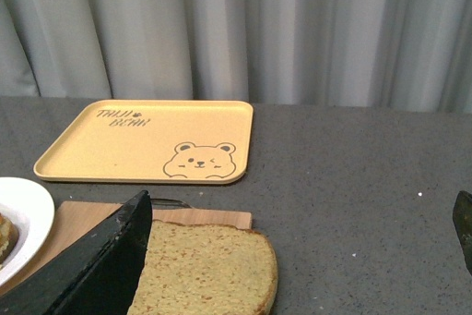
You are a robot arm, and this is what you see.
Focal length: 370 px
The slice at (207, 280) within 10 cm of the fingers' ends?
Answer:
no
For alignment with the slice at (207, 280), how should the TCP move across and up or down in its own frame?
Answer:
left by 6.3 cm, down by 23.8 cm
